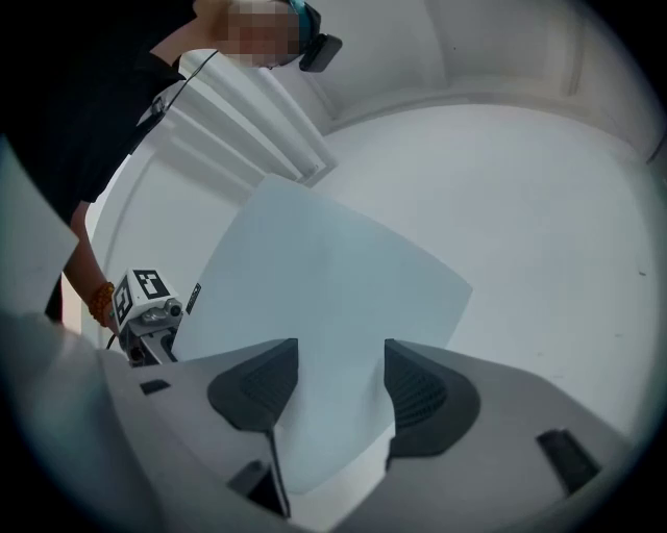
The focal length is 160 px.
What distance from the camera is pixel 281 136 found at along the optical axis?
0.80 meters

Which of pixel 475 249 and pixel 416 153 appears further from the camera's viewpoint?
pixel 416 153

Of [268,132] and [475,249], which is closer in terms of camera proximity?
[475,249]

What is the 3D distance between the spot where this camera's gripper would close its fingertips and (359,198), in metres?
0.76

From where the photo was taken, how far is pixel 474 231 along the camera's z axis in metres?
0.45

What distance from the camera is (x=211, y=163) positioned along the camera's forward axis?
734 millimetres

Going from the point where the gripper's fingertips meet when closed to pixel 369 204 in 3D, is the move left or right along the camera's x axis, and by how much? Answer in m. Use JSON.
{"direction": "right", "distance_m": 0.171}

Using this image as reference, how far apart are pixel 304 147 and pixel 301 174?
20.6 centimetres

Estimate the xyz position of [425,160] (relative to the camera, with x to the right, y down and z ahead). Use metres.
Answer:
(0.435, -0.498, 0.611)

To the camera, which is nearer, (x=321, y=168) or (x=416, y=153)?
(x=416, y=153)

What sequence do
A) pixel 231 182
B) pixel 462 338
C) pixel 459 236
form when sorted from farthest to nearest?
pixel 231 182 → pixel 459 236 → pixel 462 338

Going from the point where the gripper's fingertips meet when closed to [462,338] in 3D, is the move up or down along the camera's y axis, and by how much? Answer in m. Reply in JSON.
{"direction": "down", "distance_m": 0.184}

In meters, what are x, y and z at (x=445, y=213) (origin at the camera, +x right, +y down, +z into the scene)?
(0.426, -0.196, 0.518)

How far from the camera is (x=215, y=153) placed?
73.4 cm

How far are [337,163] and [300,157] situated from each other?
258 millimetres

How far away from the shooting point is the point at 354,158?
856 mm

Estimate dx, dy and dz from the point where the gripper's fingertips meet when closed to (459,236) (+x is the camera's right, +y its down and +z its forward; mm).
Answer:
(453, -153, 368)

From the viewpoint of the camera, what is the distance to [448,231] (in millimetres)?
499

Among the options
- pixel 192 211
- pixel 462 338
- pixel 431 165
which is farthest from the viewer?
pixel 192 211

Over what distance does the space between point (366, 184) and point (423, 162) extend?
30.4 centimetres

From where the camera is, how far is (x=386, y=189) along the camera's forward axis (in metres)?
0.68

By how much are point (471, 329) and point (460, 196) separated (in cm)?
49.6

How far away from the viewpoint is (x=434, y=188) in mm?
562

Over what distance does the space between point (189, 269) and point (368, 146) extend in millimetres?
1299

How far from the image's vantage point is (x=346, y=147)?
3.065ft

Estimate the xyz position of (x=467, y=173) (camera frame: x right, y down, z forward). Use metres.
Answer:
(0.566, -0.390, 0.495)

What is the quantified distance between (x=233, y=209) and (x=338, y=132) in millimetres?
1002
